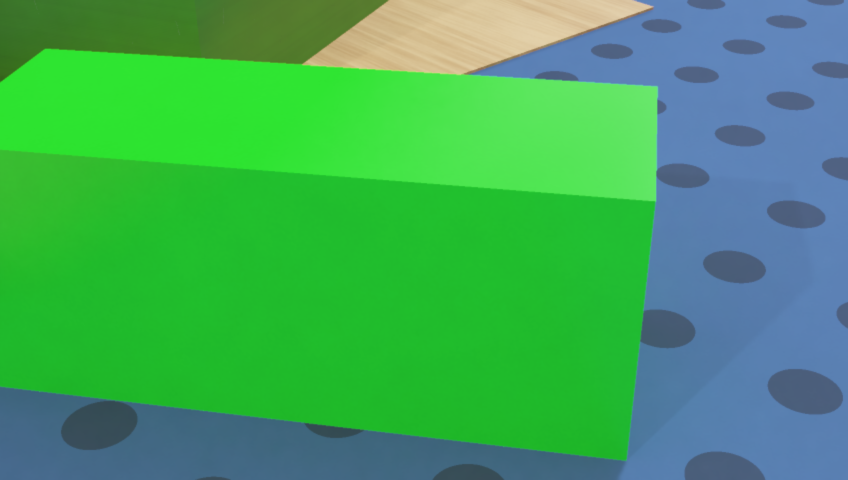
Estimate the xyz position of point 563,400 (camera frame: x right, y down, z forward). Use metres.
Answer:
(0.027, 0.031, 0.207)

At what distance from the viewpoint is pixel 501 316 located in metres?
0.200

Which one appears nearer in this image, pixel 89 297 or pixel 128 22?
pixel 89 297

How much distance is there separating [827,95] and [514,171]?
0.690 ft

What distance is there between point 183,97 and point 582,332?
0.094 meters

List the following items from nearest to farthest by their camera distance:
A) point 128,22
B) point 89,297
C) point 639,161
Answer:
1. point 639,161
2. point 89,297
3. point 128,22

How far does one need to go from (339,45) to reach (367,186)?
22.3 centimetres

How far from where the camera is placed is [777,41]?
0.405 meters

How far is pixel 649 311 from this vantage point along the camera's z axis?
0.838 ft

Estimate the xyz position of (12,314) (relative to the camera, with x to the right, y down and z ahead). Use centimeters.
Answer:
(-8.5, 1.5, 22.3)

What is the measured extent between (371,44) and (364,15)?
0.029 metres

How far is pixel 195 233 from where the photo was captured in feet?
0.667

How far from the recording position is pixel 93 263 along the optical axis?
8.33 inches

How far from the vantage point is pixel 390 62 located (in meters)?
0.389

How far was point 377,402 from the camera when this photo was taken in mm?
216

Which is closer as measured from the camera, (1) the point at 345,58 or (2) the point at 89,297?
(2) the point at 89,297

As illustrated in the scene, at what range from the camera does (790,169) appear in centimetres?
31.6

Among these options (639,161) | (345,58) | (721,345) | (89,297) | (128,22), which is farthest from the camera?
(345,58)

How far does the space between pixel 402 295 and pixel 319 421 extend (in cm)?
3.8

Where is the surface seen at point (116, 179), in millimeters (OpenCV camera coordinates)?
(-57, -11, 200)

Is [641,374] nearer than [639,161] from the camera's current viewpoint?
No

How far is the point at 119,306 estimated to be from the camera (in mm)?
216
